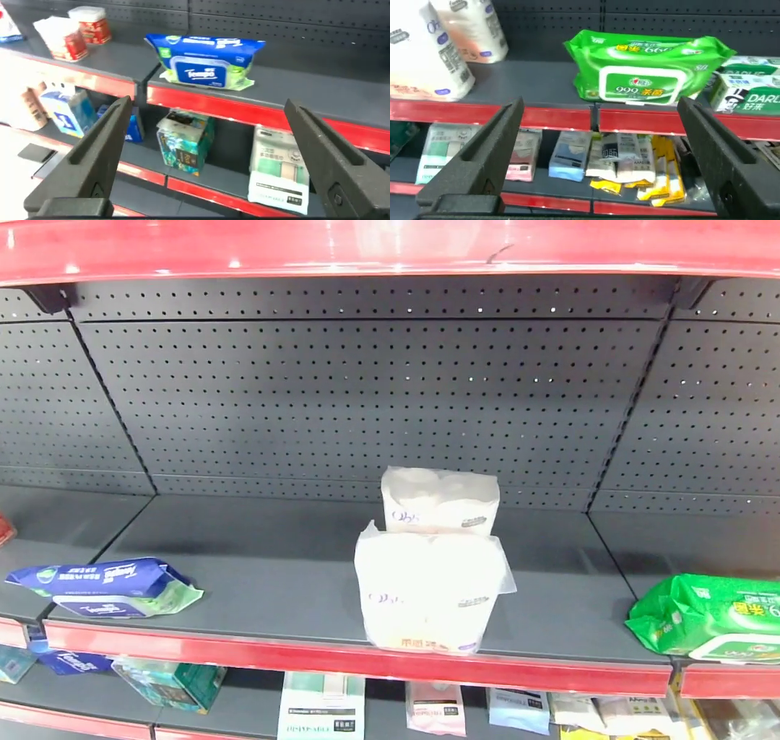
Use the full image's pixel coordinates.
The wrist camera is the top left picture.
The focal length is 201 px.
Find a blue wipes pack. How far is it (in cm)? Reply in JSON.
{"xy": [205, 60], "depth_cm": 33.4}
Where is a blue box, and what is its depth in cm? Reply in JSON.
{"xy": [69, 113], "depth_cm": 64.3}
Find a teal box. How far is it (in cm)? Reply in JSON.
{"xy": [184, 140], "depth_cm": 54.2}
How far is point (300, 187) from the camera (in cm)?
58.7
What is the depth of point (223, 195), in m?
0.604
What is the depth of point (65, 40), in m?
0.413
